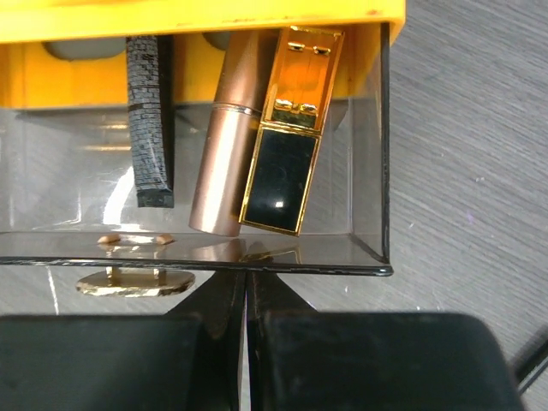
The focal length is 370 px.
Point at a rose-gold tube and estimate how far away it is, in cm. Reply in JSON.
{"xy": [253, 44], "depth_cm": 13.1}
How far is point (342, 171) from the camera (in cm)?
22.9
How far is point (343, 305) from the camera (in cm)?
23.2
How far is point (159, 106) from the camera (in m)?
0.144
